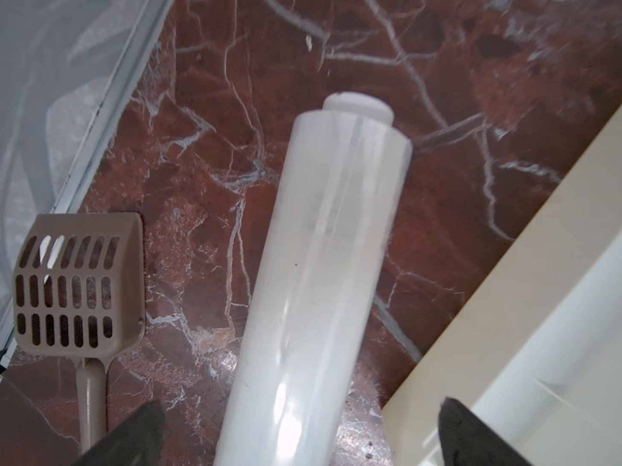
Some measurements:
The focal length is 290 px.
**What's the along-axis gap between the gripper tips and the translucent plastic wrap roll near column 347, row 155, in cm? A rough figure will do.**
8 centimetres

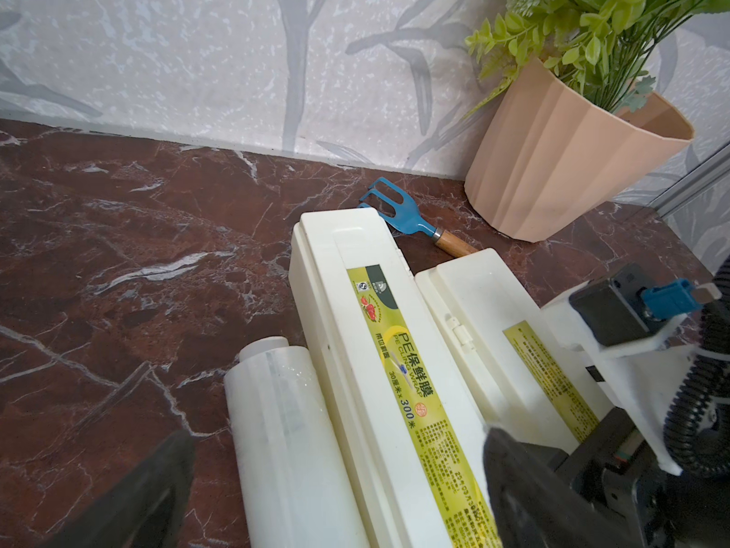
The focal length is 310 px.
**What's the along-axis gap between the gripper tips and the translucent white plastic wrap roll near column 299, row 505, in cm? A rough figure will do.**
4 centimetres

